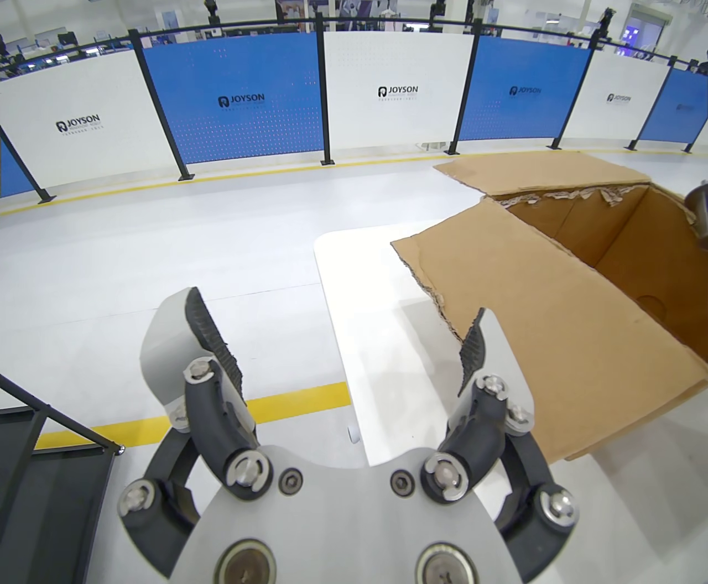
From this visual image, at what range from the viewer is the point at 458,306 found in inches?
7.79

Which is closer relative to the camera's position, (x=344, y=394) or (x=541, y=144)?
(x=344, y=394)

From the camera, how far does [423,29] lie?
2201 mm

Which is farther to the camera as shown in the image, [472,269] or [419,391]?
[419,391]

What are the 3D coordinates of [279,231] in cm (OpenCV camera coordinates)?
(-44.4, -46.3, 182.8)

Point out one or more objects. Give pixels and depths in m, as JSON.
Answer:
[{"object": "fence panels", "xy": [388, 93], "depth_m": 2.438}]

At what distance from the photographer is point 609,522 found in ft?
0.668

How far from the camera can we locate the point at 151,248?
5.568 feet

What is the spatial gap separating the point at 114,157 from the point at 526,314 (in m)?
3.337

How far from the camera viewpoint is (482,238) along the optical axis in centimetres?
24.9

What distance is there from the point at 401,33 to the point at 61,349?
3246 mm

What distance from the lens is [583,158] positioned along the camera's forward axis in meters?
0.388

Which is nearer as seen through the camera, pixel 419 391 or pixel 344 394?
pixel 419 391

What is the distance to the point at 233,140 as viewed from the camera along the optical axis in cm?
244.2

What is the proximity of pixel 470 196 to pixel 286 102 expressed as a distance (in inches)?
72.56

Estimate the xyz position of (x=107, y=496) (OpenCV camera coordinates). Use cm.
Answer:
(-75.2, 62.9, 76.6)

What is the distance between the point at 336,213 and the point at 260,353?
1.270 m

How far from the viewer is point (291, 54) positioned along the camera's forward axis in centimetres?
209.7
